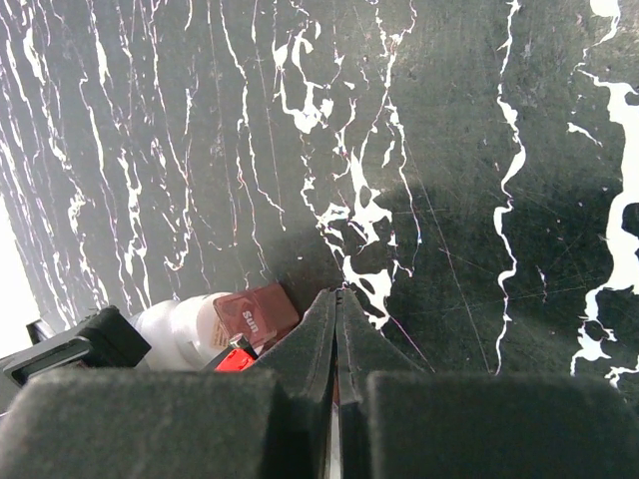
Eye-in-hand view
1. From where this photo was taken, how far away is the spot at (298, 299)?
0.241 meters
2. does the open lid at (255, 311) sit further than 0.17 meters away from the lens
yes
3. What distance separates the spot at (268, 58) from the camera?
0.202 meters
